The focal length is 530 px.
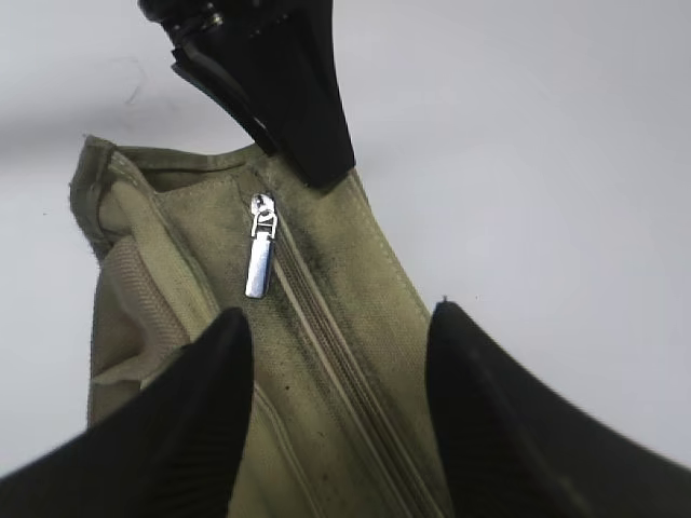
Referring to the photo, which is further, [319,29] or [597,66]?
[597,66]

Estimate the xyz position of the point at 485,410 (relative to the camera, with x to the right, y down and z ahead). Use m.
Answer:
(0.021, 0.026, 0.082)

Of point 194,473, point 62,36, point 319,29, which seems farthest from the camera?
point 62,36

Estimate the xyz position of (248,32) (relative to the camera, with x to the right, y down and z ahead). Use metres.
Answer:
(-0.029, -0.060, 0.154)

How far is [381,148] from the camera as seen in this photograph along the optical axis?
396 millimetres

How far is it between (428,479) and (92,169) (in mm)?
145

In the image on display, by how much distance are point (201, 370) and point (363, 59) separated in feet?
1.20

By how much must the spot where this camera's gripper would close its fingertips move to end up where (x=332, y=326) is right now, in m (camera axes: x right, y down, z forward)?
(-0.004, 0.003, 0.054)

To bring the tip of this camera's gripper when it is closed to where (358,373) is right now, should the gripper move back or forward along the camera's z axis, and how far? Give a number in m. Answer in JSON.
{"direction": "forward", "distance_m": 0.053}

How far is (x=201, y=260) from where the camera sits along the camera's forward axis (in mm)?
171

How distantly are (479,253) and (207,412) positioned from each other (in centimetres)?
33.0

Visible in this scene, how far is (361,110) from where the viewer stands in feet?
1.31

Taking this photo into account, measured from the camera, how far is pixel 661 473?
0.06 m

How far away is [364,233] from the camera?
0.18 meters

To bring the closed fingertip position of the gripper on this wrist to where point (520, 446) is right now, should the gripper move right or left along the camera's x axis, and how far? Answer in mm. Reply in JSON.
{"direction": "right", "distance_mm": 23}

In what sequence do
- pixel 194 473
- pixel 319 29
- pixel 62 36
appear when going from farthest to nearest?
pixel 62 36, pixel 319 29, pixel 194 473

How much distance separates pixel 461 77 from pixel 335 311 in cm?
31.2

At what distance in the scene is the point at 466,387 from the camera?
0.302ft

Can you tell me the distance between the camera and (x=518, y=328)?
14.97 inches

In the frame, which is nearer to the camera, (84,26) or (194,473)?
(194,473)

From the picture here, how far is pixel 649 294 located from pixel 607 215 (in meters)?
0.07

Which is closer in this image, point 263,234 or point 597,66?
point 263,234

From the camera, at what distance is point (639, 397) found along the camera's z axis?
37.2cm

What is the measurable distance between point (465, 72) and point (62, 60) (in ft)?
1.00

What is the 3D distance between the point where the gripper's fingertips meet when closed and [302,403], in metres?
0.06

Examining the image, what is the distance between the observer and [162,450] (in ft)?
0.23

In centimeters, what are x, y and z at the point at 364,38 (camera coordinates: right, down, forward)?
(1.3, -16.0, 42.3)
